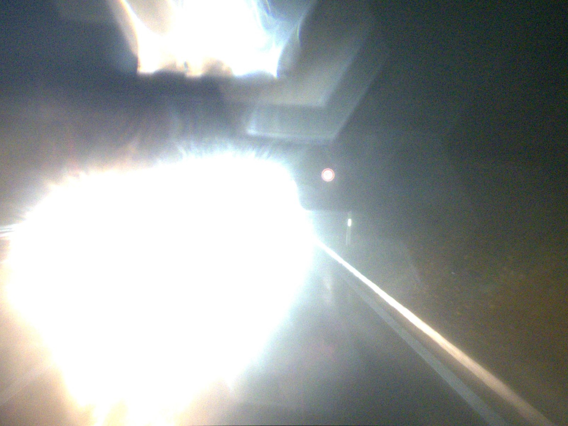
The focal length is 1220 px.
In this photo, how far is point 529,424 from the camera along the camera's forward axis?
8203 millimetres

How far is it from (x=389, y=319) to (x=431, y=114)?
94.7 feet

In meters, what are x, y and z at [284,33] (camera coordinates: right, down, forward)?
(0.02, -7.06, 48.09)

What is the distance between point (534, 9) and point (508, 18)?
672 mm

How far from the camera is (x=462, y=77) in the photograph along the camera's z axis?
36.8 meters

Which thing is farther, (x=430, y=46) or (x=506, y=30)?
(x=430, y=46)

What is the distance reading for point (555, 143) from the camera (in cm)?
2232

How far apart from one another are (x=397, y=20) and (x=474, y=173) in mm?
18095

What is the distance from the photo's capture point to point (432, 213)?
74.7 ft

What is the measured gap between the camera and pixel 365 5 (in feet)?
141

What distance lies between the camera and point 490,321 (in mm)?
13852

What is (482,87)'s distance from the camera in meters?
30.8

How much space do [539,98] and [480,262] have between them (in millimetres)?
13374

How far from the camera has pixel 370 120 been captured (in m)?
57.7

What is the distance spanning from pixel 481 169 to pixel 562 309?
11037 millimetres

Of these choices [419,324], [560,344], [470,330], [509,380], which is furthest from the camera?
[419,324]

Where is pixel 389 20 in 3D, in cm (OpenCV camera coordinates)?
(353, -640, 4065)

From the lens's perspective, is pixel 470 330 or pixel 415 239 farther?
pixel 415 239

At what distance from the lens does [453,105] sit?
37104 mm

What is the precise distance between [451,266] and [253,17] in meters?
30.6

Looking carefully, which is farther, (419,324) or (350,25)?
(350,25)

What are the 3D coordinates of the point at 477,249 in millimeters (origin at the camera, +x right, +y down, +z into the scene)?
(3032, 573, 19029)

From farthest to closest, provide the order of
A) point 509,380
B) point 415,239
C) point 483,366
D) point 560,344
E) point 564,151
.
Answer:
point 415,239 > point 564,151 > point 560,344 > point 483,366 > point 509,380
